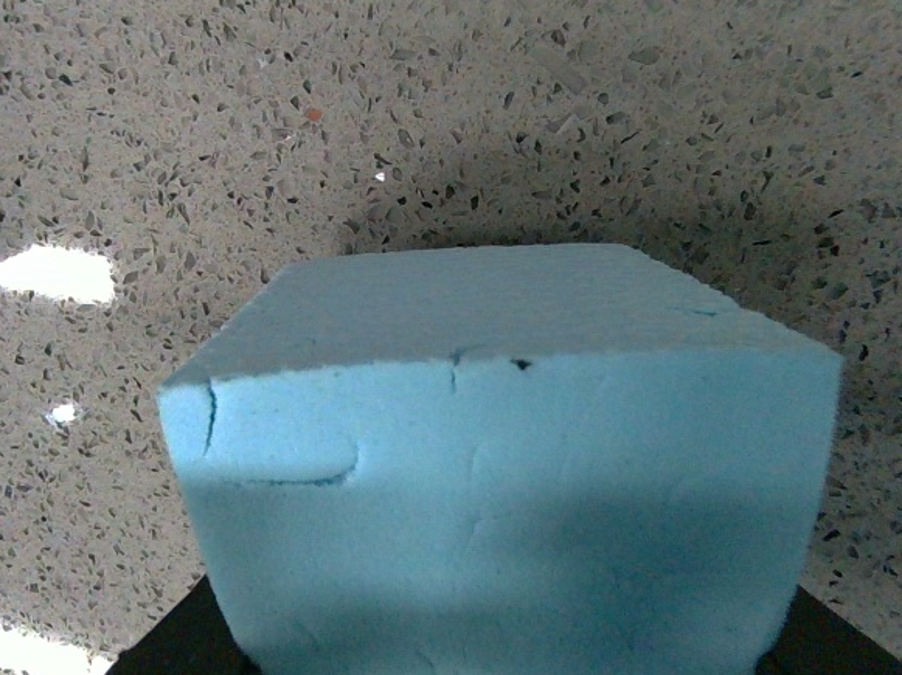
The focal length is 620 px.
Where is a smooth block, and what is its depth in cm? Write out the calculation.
Location: (486, 463)
Endpoints: (173, 462), (826, 462)
Size in the image = 826 - 173 = 653 px
Physical size ≈ 5.7 cm
Distance from the camera = focal length × physical size / size in the image = 620 × 5.7 / 653 = 5.4 cm
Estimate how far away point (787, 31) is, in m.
0.10
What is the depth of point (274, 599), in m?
0.06
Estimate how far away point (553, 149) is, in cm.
10.7
